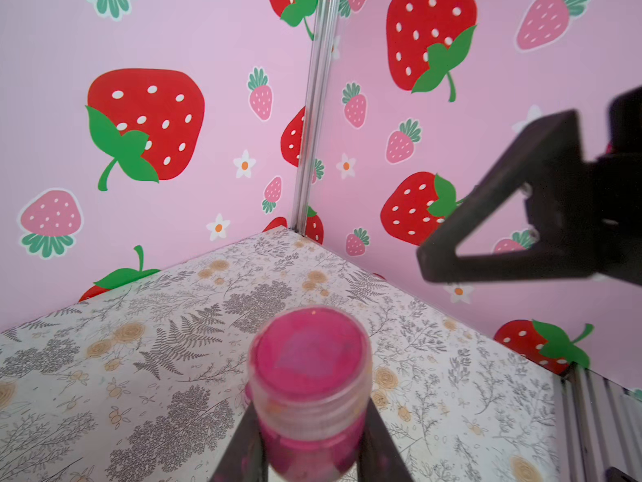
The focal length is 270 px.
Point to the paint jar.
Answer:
(309,450)

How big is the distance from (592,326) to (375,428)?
2.070 ft

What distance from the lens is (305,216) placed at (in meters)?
0.818

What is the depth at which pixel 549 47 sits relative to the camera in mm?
420

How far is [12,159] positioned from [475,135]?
691 mm

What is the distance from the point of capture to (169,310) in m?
0.467

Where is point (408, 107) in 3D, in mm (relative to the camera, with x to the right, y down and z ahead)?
(181, -254, 566)

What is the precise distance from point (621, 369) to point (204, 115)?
2.818ft

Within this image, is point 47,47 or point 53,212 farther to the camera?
point 53,212

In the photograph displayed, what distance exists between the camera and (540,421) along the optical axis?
0.400m

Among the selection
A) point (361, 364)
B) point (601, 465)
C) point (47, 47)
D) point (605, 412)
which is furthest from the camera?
point (605, 412)

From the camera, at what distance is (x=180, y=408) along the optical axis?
1.103ft

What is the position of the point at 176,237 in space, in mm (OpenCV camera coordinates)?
(-290, -5, 556)

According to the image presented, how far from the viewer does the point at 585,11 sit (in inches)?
15.30

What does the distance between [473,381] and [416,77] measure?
1.737ft

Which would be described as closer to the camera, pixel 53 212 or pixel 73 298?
pixel 53 212

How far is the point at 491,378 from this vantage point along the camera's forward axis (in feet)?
1.482

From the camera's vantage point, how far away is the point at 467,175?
534mm

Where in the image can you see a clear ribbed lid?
[310,364]
